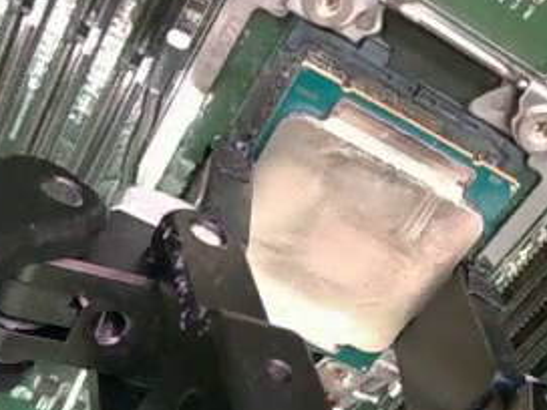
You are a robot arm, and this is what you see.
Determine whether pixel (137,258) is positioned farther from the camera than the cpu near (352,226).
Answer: No
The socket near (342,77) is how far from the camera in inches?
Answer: Around 6 in
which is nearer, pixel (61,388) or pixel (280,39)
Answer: Pixel (280,39)
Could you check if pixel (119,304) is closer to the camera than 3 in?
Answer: No
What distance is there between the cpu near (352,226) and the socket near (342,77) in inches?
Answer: Around 1 in
